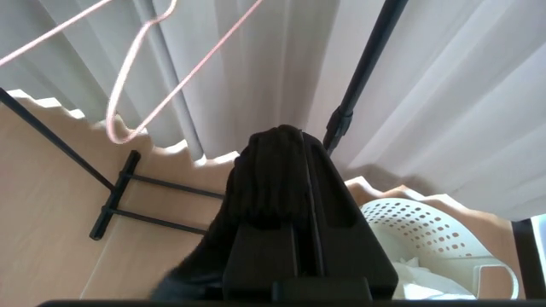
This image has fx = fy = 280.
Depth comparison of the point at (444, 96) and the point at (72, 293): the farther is the point at (72, 293).
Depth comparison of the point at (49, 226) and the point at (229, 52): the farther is the point at (49, 226).
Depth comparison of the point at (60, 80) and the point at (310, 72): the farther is the point at (60, 80).
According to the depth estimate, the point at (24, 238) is 110.8 cm from the camera.
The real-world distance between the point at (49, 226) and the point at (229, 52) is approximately 106.5 cm.
